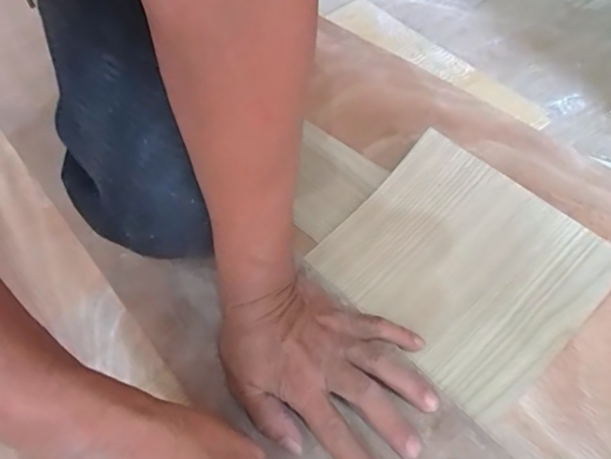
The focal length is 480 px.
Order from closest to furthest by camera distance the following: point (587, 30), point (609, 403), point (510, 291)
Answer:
point (609, 403) < point (510, 291) < point (587, 30)

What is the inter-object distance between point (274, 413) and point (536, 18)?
0.832 meters

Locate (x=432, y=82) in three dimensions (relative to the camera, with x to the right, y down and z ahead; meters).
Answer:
(0.144, -0.166, 0.546)

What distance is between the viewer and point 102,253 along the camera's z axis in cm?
45.8

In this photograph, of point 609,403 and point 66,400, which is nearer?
point 66,400

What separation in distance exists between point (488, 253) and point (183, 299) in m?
0.264

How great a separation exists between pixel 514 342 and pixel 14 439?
32.6 centimetres

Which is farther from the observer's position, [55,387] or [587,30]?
[587,30]

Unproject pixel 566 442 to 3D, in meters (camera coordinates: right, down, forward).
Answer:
(0.177, 0.144, 0.313)

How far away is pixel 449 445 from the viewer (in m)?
0.314

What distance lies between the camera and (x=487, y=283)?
39.0 cm

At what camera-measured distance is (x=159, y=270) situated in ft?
1.444

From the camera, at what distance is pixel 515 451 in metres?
0.314

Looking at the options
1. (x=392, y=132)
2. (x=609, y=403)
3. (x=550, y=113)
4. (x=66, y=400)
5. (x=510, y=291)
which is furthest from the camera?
(x=550, y=113)

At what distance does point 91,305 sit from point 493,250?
354 mm

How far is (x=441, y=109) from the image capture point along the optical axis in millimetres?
520

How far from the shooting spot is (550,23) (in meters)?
0.825

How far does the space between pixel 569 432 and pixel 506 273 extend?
126mm

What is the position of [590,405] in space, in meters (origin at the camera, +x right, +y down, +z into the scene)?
(0.200, 0.123, 0.324)

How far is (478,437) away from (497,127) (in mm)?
318

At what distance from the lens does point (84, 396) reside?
0.239 metres

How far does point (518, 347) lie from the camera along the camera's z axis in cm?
35.7

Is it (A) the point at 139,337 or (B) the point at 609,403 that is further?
(A) the point at 139,337
